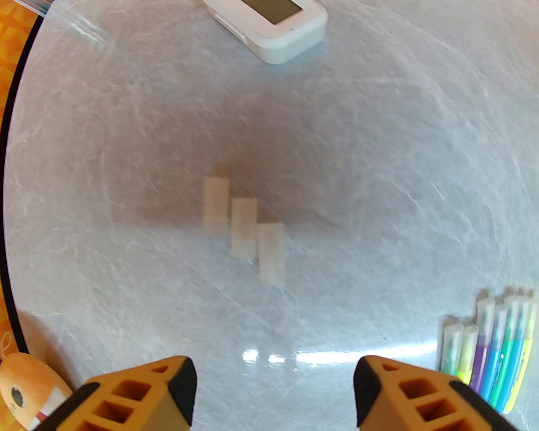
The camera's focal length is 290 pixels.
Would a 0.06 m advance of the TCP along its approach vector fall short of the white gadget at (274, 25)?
yes
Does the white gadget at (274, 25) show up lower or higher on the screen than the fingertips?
higher
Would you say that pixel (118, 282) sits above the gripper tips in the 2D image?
yes
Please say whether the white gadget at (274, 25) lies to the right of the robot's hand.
yes
